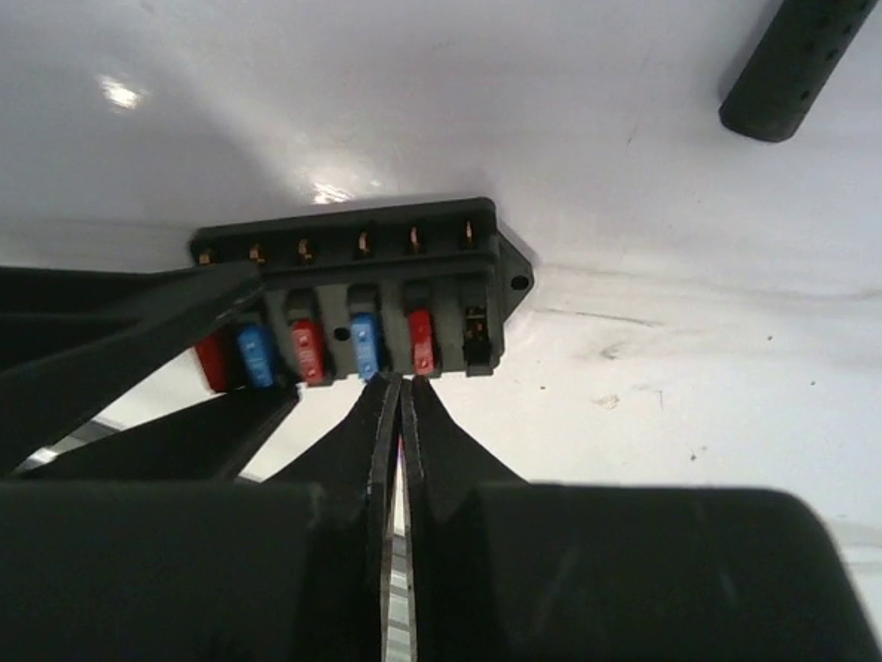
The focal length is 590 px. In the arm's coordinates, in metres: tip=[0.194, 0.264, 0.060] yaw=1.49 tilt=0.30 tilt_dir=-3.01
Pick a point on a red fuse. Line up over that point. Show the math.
Red fuse: at (305, 333)
Going straight down, the gripper lands at: (395, 338)
Error right in the image ≈ -0.024 m
Error up in the image ≈ 0.005 m
Image right, in the arm's axes = (cos(yaw), sin(yaw)) = (cos(1.49), sin(1.49)) = (0.081, 0.997)
Image up, in the arm's axes = (-sin(yaw), cos(yaw)) = (-0.997, 0.081)
Move = error right × image right + error up × image up = -0.024 × (0.081, 0.997) + 0.005 × (-0.997, 0.081) = (-0.007, -0.024) m
New position = tip + move = (0.194, 0.264) + (-0.007, -0.024) = (0.187, 0.240) m
Length of the move = √((-0.007)² + (-0.024)²) = 0.025 m
Already lined up (within 0.02 m)? 0.025 ≥ 0.02, so no
